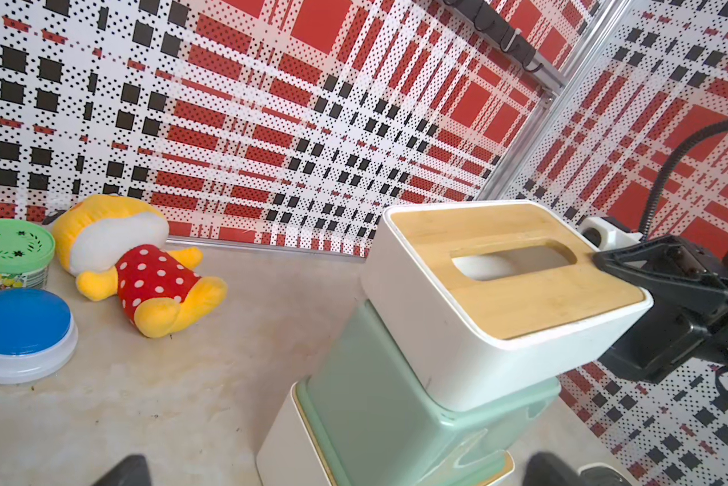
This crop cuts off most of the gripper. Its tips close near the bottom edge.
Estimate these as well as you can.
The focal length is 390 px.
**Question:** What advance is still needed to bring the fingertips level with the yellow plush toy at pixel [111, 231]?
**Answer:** ~0.32m

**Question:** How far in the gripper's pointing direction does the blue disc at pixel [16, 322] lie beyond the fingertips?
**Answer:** ~0.21m

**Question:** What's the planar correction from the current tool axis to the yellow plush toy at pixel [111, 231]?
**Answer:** left: 0.24m, down: 0.08m

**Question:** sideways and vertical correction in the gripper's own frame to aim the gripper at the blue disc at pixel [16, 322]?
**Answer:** left: 0.28m, down: 0.11m

